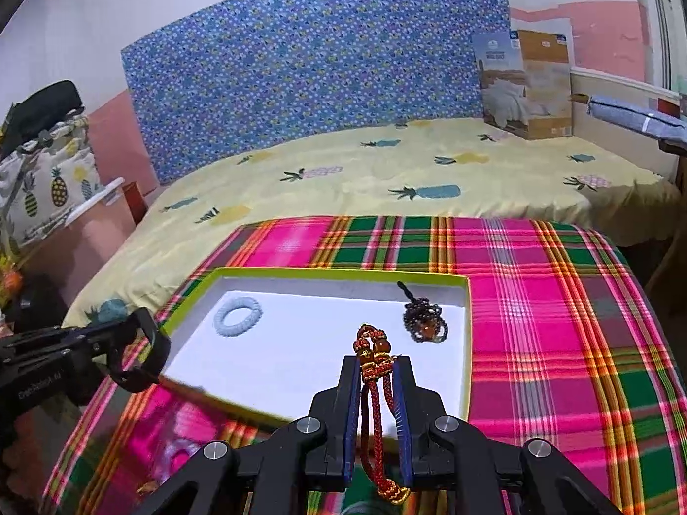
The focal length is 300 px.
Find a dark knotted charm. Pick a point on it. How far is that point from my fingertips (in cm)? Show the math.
Where the fingertips would meet: at (376, 373), depth ≈ 12.9 cm
Dark knotted charm: at (423, 320), depth ≈ 24.6 cm
Ahead = object depth − fingertip depth = 24.6 − 12.9 = 11.7 cm
Right of the fingertips ≈ 4.0 cm
Down from the fingertips ≈ -1.2 cm
Distance = √(ahead² + right² + down²) = √(11.7² + 4.0² + (-1.2)²) = 12.4 cm
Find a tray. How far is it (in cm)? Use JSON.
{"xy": [264, 373], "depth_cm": 23.7}
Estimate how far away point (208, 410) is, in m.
0.210
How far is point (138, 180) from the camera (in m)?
1.108
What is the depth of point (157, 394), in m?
0.223
